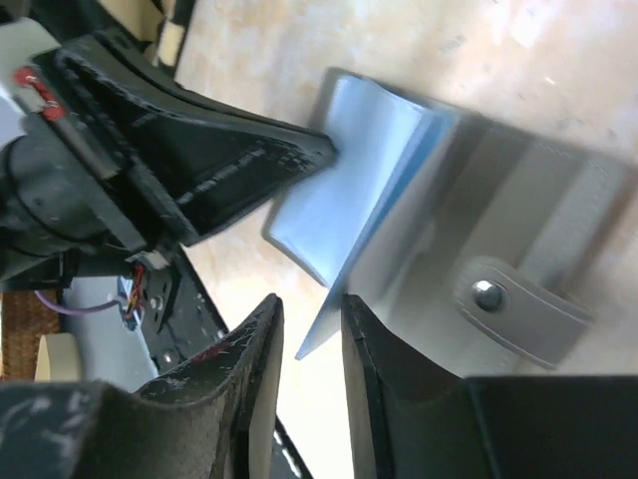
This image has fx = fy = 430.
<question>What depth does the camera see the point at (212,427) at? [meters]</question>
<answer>Looks like 0.050 meters.</answer>
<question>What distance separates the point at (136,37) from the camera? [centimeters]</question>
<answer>Estimated at 38.6 centimeters.</answer>
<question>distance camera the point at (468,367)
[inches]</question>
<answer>Looks like 6.7 inches.</answer>
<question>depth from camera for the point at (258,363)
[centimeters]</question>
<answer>It's 9.0 centimeters away.</answer>
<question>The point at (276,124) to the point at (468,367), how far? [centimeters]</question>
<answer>Roughly 13.9 centimeters in a straight line.</answer>
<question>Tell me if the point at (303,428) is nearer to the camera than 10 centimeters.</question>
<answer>No</answer>
